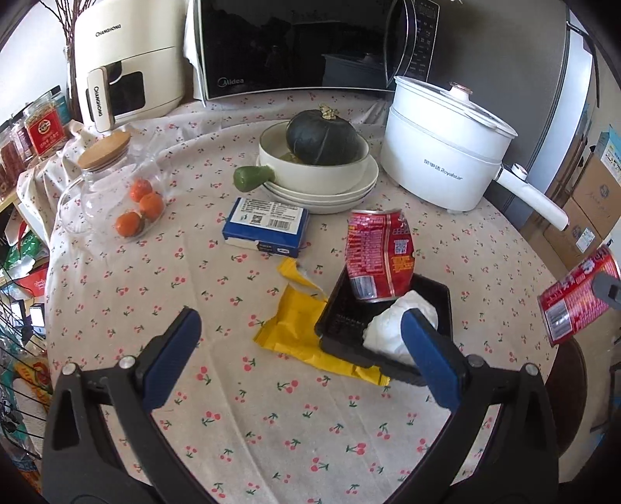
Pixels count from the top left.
lens-to-spot at pixel (207, 116) distance: 32.7 cm
dist the spot at pixel (259, 327) to the spot at pixel (356, 150): 23.9 cm
depth to the spot at pixel (272, 187): 27.4 cm
